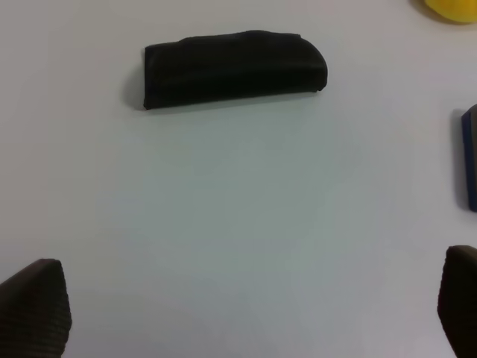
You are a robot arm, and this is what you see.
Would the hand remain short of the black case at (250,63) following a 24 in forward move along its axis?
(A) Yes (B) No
(B) No
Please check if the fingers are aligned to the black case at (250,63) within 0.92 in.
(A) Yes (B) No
(A) Yes
